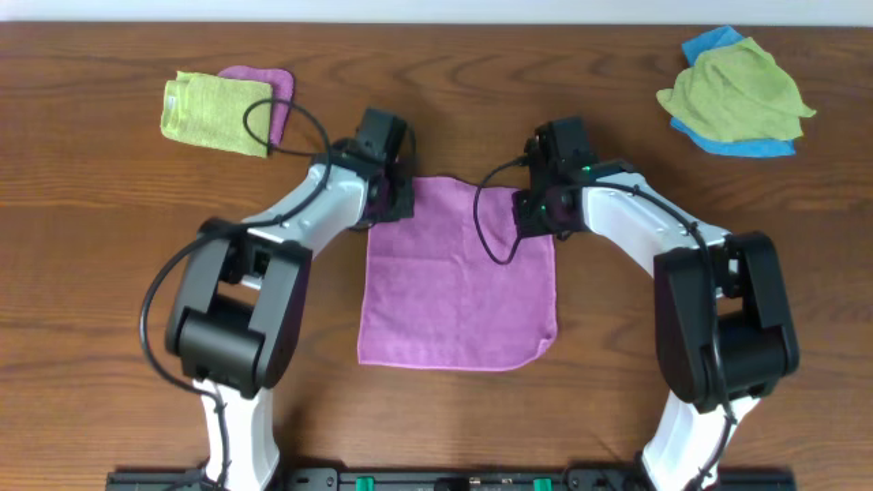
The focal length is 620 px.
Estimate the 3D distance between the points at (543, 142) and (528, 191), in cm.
9.8
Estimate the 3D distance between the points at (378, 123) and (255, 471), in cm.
41.1
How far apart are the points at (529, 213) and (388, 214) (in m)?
0.20
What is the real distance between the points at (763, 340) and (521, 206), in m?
0.41
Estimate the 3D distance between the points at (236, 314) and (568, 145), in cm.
43.5
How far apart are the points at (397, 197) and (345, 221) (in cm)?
22.2
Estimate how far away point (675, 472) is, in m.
0.63
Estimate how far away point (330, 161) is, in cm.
68.6
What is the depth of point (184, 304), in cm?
50.2
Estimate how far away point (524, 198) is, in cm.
85.9
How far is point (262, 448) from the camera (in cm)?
64.7
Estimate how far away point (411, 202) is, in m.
0.86
